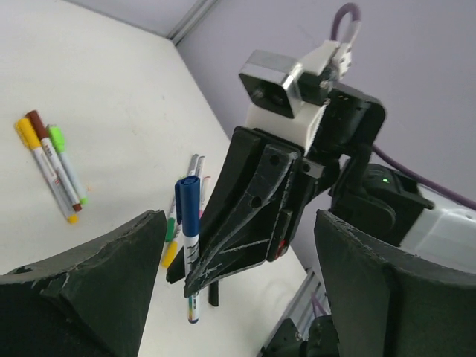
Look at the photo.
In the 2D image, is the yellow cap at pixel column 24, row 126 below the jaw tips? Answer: no
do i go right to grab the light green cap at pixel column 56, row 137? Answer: no
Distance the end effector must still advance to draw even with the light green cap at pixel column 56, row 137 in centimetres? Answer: 19.0
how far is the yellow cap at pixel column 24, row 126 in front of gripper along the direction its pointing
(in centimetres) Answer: 18.4
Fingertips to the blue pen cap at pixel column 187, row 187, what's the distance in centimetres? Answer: 3.6
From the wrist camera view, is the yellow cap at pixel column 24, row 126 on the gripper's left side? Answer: yes
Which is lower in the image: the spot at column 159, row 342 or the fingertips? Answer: the spot at column 159, row 342
